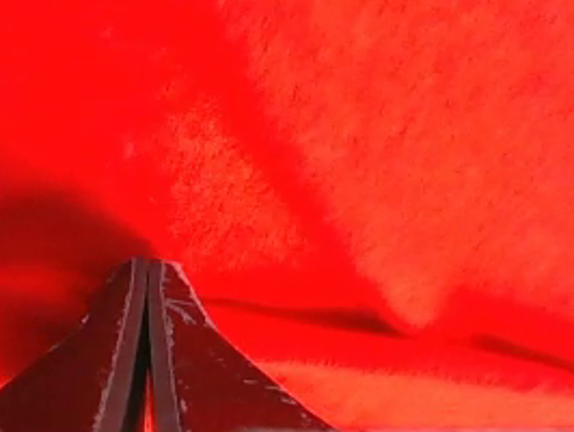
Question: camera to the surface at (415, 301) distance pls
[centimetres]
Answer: 21.5 cm.

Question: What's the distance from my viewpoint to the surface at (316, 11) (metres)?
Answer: 0.169 m.

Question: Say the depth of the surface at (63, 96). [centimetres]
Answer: 14.8 cm.

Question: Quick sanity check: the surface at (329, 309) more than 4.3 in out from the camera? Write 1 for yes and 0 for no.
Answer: 1

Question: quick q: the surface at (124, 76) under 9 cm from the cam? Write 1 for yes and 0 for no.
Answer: 0

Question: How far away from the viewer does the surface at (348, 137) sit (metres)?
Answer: 0.185 m.

